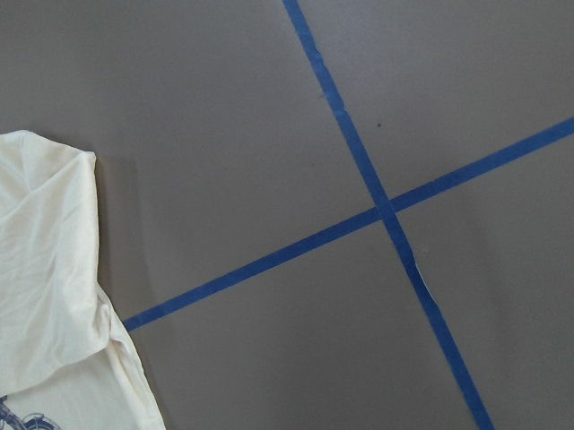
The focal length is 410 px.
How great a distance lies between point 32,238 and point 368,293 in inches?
10.90

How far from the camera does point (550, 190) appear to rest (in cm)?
27.2

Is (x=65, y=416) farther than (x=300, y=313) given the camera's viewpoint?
Yes

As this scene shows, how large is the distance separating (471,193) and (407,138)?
0.058 m

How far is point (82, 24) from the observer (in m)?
0.360

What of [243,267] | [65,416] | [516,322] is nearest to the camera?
[516,322]

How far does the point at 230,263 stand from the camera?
1.041 ft

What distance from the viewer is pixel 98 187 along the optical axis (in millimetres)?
347

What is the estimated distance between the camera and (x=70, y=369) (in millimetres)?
331

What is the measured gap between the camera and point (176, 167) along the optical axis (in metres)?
0.332

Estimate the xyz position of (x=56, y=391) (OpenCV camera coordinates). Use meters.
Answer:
(-0.191, 0.147, 0.341)

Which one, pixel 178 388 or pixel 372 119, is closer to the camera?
pixel 372 119

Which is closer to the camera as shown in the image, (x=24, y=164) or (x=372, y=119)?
(x=372, y=119)

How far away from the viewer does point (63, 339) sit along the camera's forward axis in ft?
1.050

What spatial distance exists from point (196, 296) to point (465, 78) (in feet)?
0.826

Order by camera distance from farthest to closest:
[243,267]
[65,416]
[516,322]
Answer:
1. [65,416]
2. [243,267]
3. [516,322]

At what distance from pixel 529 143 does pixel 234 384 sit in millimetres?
269

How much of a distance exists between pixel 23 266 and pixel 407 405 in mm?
322

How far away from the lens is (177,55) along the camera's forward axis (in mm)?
338

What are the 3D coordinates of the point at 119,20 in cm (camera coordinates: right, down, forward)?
(-14.3, -16.5, 35.1)

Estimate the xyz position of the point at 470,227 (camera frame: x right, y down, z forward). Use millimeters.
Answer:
(124, 10, 281)

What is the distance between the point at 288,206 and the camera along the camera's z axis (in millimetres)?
310

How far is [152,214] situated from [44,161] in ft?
0.334
